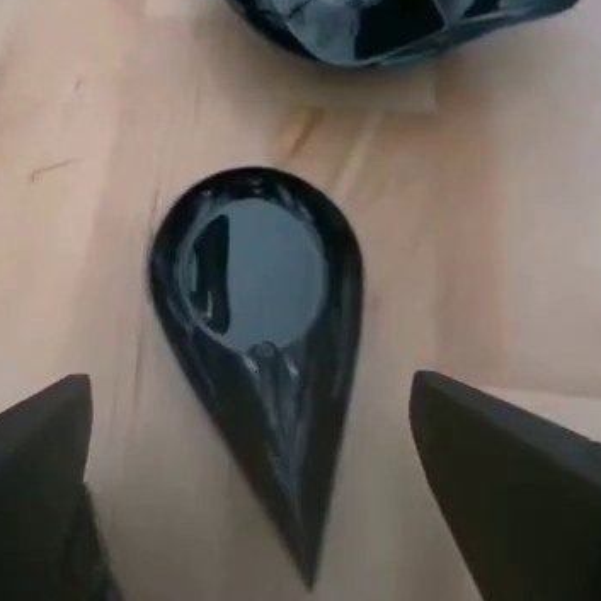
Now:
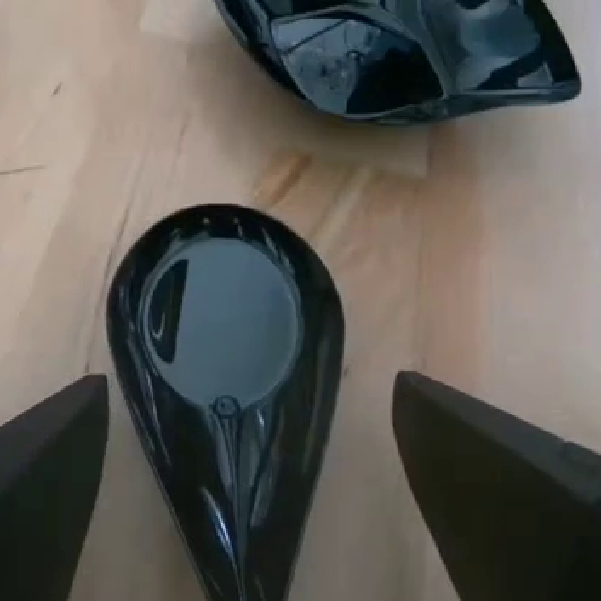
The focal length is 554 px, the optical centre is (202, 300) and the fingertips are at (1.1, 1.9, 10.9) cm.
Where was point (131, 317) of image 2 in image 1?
[169, 280]
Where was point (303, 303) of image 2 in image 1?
[325, 247]
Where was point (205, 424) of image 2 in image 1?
[245, 368]
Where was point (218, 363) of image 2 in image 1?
[253, 312]
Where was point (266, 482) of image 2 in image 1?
[303, 426]
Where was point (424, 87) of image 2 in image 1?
[424, 21]
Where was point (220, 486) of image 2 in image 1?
[267, 426]
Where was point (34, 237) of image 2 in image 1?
[78, 223]
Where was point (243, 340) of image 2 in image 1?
[273, 286]
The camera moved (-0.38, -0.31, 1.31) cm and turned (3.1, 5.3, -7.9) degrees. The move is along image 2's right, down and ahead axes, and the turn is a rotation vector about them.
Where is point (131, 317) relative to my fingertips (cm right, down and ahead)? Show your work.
In image 1: (169, 280)
Lens distortion: small
With the camera's turn undone = (169, 280) rotated by (-3.1, -5.3, 7.9) degrees = (118, 302)
Shift in y = 302 - 317 = -15 px
Pixels from centre = 302 - 300 = 2 px
Depth = (focal length * move down - pixels from centre * move ahead) / shift = (554 * (-0.31) - 2 * 1.31) / (-15) = (-171.74 - 2.62) / (-15) = -174.36 / (-15) = 11.6 cm
Right of the camera = (x - centre x) * depth / focal length = (131 - 202) * 11.6 / 554 = -1.5 cm
Down from the camera = (y - centre y) * depth / focal length = (317 - 300) * 11.6 / 554 = 0.4 cm
From the fingertips = (right, down, depth) - fingertips = (-1.5, 0.4, 11.6) - (1.1, 1.9, 10.9) = (-2.6, -1.5, 0.7) cm
Between the fingers? maybe
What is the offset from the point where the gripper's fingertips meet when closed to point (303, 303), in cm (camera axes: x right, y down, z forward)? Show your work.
In image 1: (325, 247)
Lens distortion: small
With the camera's turn undone = (325, 247) rotated by (-3.1, -5.3, 7.9) degrees = (276, 291)
Shift in x = 276 - 303 = -27 px
Pixels from centre = 276 - 202 = 74 px
Depth = (focal length * move right - pixels from centre * move ahead) / shift = (554 * (-0.38) - 74 * 1.31) / (-27) = (-210.52 - 96.94) / (-27) = -307.46 / (-27) = 11.4 cm
Right of the camera = (x - centre x) * depth / focal length = (303 - 202) * 11.4 / 554 = 2.1 cm
Down from the camera = (y - centre y) * depth / focal length = (303 - 300) * 11.4 / 554 = 0.1 cm
From the fingertips = (right, down, depth) - fingertips = (2.1, 0.1, 11.4) - (1.1, 1.9, 10.9) = (1.0, -1.8, 0.5) cm
Between the fingers? maybe
